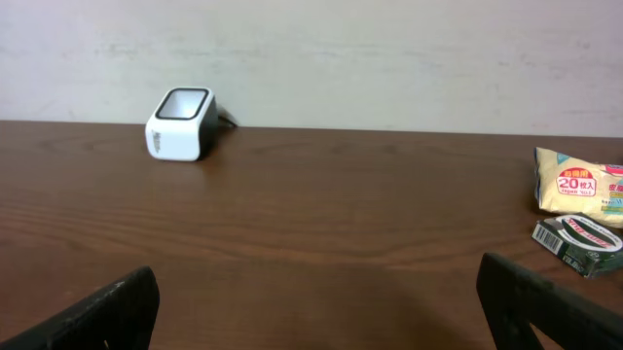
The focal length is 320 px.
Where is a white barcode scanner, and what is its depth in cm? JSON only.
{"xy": [182, 122], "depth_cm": 48.4}
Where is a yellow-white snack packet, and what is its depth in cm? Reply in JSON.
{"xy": [578, 184], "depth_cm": 36.9}
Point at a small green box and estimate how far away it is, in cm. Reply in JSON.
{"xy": [585, 243], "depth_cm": 31.2}
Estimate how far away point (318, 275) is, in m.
0.31
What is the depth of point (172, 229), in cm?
36.6
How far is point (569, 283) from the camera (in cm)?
30.0
